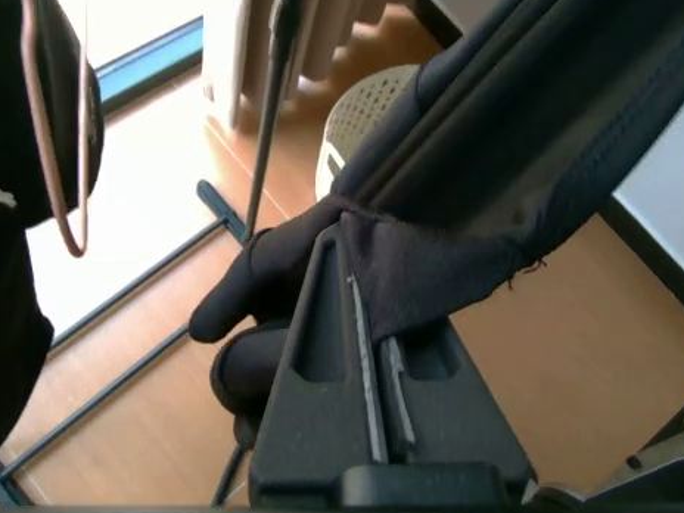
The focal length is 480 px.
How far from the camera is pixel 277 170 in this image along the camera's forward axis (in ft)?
4.61

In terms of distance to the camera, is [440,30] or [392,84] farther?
[440,30]

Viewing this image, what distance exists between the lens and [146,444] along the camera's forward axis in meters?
1.09

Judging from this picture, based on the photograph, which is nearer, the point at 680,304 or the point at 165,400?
the point at 165,400

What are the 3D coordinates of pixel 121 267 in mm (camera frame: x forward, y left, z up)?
(1207, 572, -29)

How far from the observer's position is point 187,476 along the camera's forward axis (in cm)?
108.6

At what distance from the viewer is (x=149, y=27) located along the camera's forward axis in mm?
1398

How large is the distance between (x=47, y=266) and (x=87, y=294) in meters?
0.12

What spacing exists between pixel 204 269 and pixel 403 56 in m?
1.00

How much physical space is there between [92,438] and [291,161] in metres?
0.90

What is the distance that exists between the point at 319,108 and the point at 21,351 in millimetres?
1212

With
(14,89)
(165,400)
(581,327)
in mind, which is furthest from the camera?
(581,327)

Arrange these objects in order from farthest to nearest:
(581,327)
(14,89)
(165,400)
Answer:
(581,327) > (165,400) > (14,89)

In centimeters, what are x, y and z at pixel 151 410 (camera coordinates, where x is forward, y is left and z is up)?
(111.0, 45.6, -36.8)

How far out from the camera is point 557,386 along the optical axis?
1391mm

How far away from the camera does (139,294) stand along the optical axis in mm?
1191

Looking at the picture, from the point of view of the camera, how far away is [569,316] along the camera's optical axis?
1.48 m

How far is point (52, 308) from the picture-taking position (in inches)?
44.32

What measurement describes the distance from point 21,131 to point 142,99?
3.583ft

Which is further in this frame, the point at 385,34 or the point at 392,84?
the point at 385,34

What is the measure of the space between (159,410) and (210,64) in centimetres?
88.9

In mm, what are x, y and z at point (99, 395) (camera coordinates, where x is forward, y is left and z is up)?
(1077, 566, -325)

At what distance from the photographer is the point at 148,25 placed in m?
1.39
